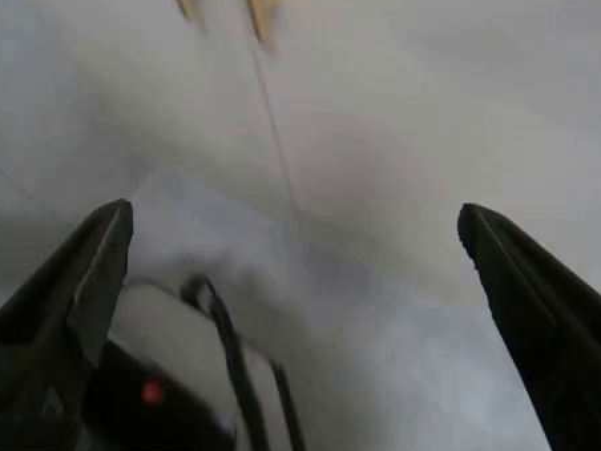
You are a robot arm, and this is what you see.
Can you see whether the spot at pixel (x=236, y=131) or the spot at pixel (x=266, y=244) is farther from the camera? spot at pixel (x=266, y=244)
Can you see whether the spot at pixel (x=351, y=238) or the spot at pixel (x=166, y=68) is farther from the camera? spot at pixel (x=351, y=238)
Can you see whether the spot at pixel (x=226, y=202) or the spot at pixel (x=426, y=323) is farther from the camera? spot at pixel (x=226, y=202)
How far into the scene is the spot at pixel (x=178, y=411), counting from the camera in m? 0.551
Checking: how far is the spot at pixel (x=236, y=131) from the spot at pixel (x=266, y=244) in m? 0.366
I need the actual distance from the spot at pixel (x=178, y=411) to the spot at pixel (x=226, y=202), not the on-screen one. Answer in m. 0.482
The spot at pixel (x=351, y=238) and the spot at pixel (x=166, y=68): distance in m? 0.351
